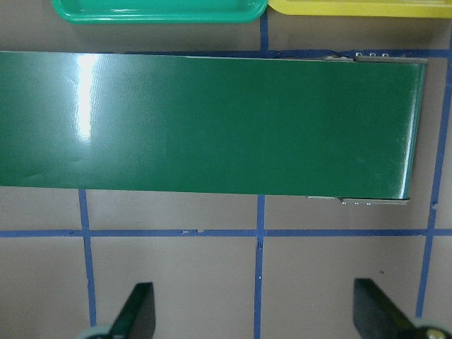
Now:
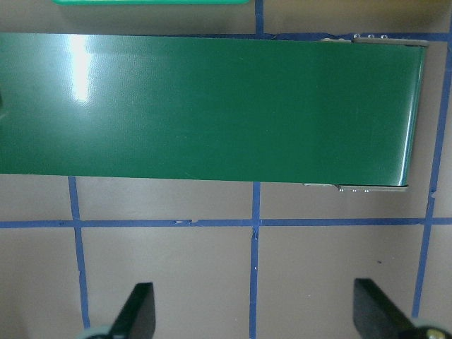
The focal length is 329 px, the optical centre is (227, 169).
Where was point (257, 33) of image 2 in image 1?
[262, 50]
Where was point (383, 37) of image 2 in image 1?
[384, 55]
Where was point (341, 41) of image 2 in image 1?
[343, 59]
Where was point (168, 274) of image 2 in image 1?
[174, 283]
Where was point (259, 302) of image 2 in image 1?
[263, 311]
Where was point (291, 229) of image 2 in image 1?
[295, 240]
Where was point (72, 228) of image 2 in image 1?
[81, 237]
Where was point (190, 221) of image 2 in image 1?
[196, 231]
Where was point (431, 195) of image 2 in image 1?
[432, 207]
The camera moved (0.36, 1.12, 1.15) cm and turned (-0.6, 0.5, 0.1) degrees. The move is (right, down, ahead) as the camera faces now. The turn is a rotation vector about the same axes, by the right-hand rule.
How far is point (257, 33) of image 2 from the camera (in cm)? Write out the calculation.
Match in image 1: (262, 50)
Lens distortion: small
Without the rotation = (262, 50) rotated by (0.6, -0.5, -0.1) degrees = (259, 46)
Shift in y = 46 − 33 = 13 px
Pixels from centre = 46 − 169 = -123 px
Depth = (focal length × move down − pixels from centre × move ahead) ÷ shift = (329 × 1.12 − (-123) × 1.15) ÷ 13 = (368.48 − (-141.45)) ÷ 13 = 509.93 ÷ 13 = 39.2 cm
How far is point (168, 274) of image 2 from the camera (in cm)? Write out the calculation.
Match in image 1: (174, 283)
Lens distortion: small
Without the rotation = (174, 283) rotated by (0.6, -0.5, -0.1) degrees = (171, 279)
Shift in y = 279 − 274 = 5 px, too small to triangulate
Depth ≈ 46.9 cm
